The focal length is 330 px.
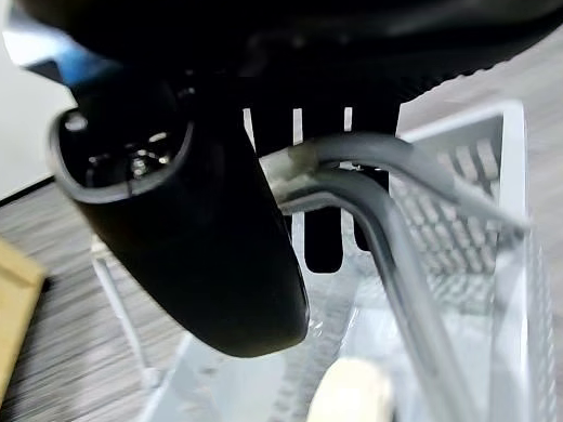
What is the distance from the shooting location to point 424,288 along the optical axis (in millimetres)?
102

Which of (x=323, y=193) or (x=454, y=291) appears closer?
(x=323, y=193)

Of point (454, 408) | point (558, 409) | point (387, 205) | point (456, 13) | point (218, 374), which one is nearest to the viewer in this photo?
point (456, 13)

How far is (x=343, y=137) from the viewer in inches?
3.35

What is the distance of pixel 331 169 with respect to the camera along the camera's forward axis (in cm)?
8.6

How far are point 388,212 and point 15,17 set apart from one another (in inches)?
3.26

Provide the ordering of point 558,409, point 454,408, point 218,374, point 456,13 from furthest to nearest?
point 558,409 > point 218,374 > point 454,408 > point 456,13

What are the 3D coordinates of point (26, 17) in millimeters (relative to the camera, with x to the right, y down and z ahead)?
(-41, -31, 53)

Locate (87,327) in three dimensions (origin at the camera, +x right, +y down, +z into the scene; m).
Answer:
(-0.604, 0.363, 1.048)

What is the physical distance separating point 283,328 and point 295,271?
0.01 m

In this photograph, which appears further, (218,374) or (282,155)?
(218,374)

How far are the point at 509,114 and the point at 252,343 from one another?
0.30 meters

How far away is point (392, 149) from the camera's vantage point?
0.09m

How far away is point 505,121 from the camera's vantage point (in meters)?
0.27

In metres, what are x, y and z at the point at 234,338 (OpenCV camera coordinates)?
(-0.010, 0.028, 0.073)

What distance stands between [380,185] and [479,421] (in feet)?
0.46

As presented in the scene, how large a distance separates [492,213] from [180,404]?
0.27m

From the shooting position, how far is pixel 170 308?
6.7 cm

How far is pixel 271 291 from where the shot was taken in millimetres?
70

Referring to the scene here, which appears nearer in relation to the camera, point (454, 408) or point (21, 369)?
point (454, 408)

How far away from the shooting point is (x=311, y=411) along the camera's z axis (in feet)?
0.93

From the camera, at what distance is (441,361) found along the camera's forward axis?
0.401 ft

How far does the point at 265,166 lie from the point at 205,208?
35mm
